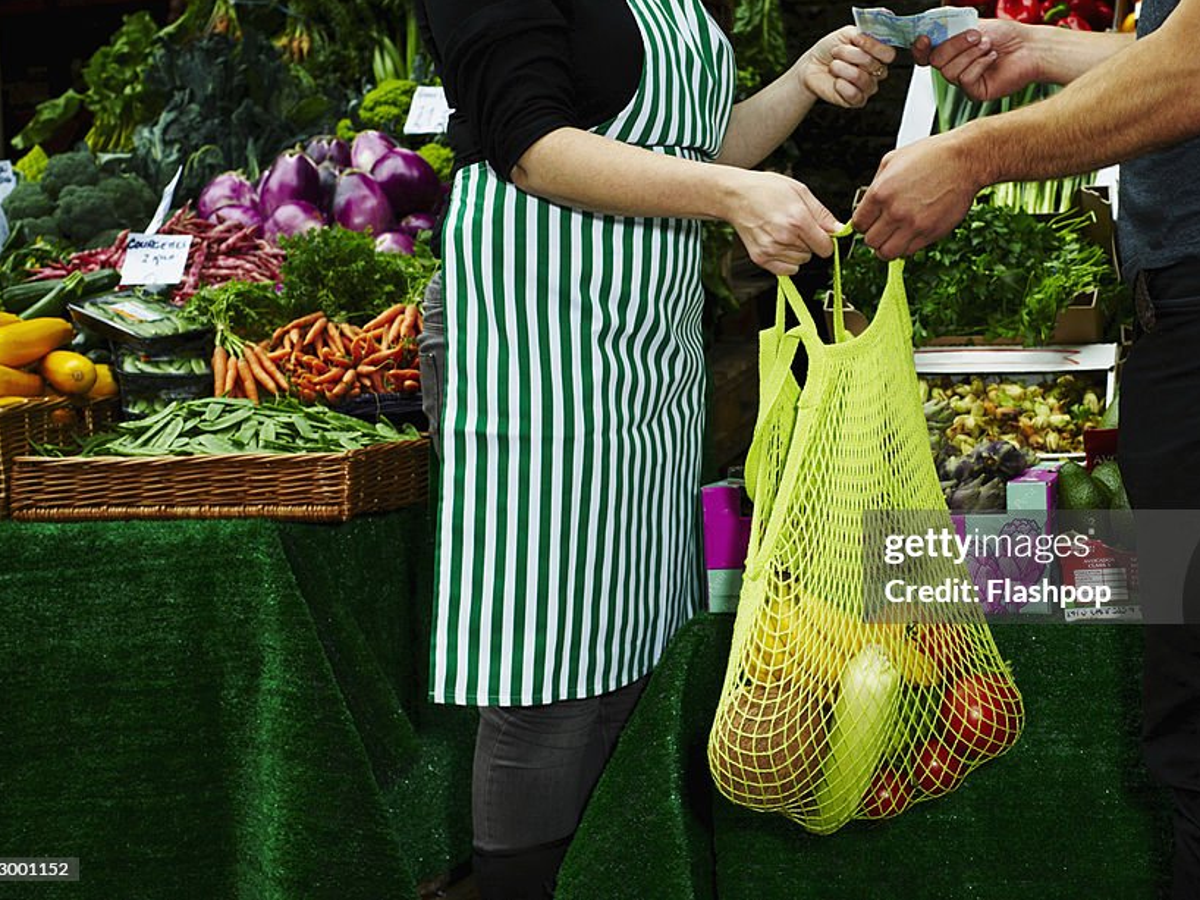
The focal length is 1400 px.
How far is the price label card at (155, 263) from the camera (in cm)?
310.7
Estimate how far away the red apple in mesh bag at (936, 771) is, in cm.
170.0
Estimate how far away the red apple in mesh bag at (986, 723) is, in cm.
168.4
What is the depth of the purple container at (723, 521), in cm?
204.1
